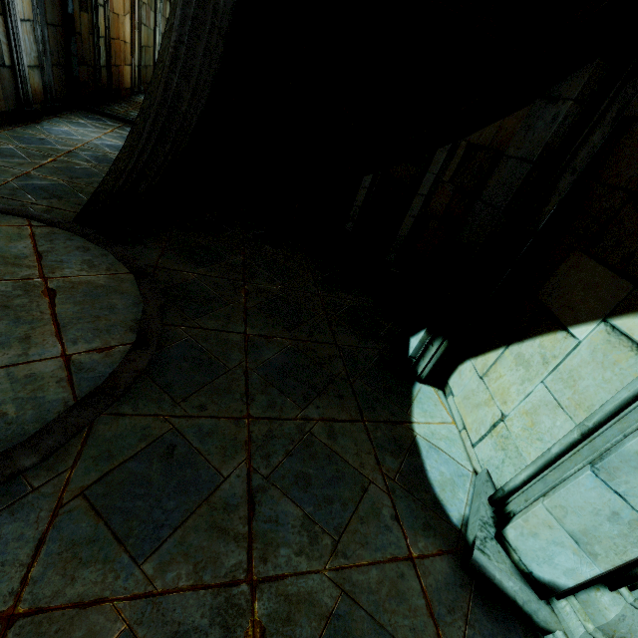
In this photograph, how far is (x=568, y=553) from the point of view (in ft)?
5.44

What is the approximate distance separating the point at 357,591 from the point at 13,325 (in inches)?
111

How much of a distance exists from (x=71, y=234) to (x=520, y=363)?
14.6 ft

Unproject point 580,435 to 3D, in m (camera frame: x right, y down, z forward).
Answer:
(1.42, 0.63, 1.73)

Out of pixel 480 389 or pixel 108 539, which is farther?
pixel 480 389

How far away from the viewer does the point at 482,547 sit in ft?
6.29

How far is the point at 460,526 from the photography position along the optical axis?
2133mm

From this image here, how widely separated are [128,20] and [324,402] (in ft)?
46.5

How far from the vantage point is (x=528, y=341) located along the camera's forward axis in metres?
2.39

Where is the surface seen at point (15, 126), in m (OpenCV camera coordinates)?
(-5.16, -3.28, 5.42)

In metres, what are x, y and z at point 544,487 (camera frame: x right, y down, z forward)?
(1.31, 0.98, 1.85)

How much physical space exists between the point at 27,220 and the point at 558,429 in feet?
16.6

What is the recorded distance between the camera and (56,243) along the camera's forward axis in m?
3.20

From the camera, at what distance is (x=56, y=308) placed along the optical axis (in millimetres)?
2537

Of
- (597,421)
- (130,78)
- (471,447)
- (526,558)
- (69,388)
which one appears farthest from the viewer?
(130,78)

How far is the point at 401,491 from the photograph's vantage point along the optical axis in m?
2.20

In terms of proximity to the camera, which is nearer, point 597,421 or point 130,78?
point 597,421

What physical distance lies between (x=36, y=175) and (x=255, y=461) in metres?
4.87

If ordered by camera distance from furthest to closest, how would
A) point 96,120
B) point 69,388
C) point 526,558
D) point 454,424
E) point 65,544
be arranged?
point 96,120 → point 454,424 → point 69,388 → point 526,558 → point 65,544

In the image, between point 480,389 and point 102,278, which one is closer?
point 480,389

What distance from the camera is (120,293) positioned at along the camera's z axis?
9.55ft

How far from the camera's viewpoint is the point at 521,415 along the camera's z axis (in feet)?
7.44

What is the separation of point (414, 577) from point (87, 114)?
33.9ft
